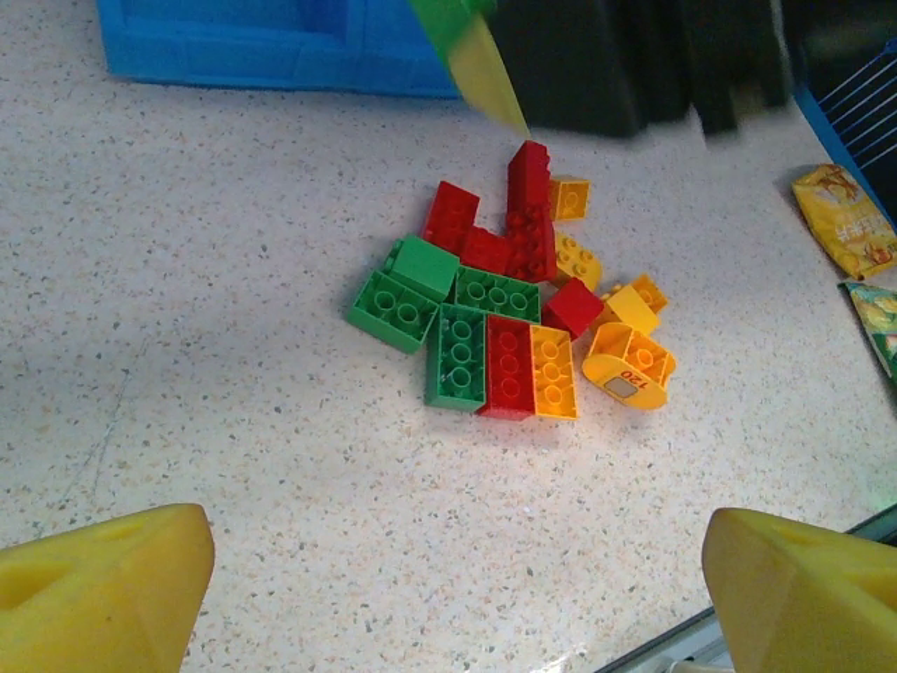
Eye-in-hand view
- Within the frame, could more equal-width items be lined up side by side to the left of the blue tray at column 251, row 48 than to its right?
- no
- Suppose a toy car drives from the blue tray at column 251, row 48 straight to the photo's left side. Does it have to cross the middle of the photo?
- no
